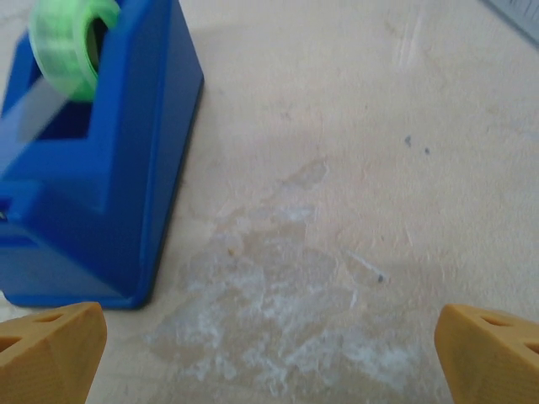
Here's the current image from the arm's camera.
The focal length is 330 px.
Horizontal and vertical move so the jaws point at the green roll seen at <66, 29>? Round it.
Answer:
8 cm to the left and 7 cm up.
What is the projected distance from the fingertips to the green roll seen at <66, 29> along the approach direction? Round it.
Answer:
Still 7 cm.
